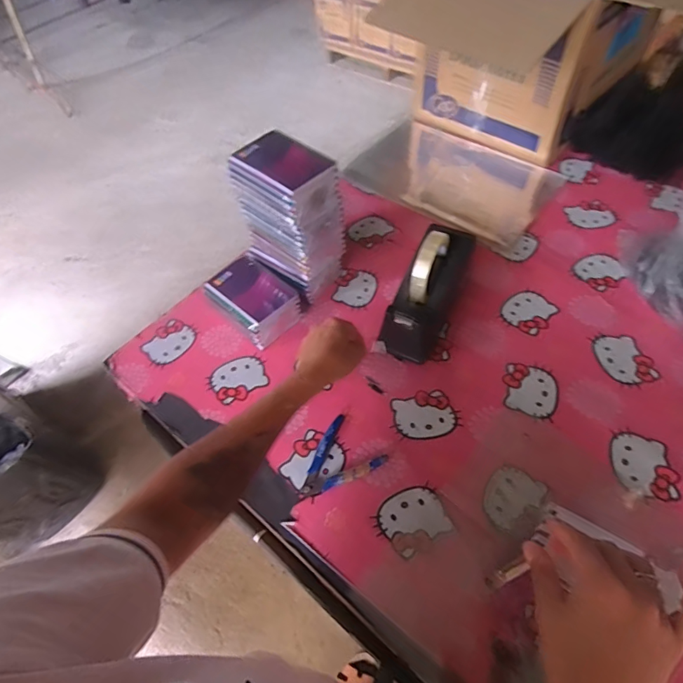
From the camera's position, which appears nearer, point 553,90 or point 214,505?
point 214,505

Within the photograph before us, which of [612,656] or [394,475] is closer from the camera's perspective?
[612,656]

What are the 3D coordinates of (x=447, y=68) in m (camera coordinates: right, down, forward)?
(0.220, -0.568, 0.950)

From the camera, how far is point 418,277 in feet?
2.112

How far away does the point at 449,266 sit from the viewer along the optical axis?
676mm

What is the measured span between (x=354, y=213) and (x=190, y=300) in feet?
1.151

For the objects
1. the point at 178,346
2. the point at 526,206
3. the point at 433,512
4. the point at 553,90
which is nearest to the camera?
the point at 433,512

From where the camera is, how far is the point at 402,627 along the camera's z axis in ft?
1.588

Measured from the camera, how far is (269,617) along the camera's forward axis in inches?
49.53

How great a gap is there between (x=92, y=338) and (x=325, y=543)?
1.800 m

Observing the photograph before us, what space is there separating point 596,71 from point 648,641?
0.949 meters

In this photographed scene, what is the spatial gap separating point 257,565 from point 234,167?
1214 mm

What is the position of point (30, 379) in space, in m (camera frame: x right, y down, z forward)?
(-1.269, 0.156, 1.864)

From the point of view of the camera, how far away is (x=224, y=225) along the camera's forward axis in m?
2.095

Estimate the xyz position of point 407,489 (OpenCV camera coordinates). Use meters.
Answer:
(0.083, 0.186, 0.574)

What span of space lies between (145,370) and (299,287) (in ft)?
0.892

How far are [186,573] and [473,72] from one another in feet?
5.062

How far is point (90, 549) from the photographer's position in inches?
11.60

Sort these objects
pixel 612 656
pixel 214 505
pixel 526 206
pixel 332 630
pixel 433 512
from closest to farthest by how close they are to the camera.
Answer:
pixel 612 656, pixel 214 505, pixel 433 512, pixel 526 206, pixel 332 630

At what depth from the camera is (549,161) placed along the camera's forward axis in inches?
36.33

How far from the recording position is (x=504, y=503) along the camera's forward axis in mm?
555

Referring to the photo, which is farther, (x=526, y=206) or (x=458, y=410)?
(x=526, y=206)

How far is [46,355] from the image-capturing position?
192.3 centimetres
